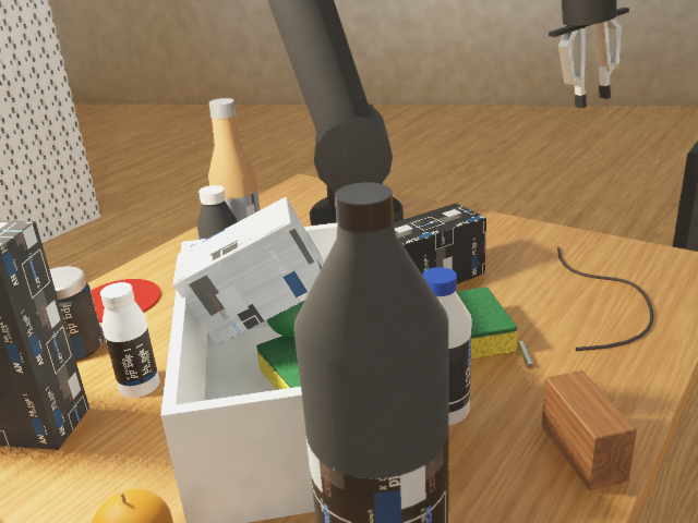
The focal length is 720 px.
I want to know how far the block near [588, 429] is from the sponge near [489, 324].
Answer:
20.5 cm
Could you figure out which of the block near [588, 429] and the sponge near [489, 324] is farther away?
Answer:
the sponge
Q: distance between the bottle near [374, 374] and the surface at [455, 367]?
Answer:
28.6 cm
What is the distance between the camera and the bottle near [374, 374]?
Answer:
37.1 cm
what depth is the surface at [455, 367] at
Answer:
64.3 cm
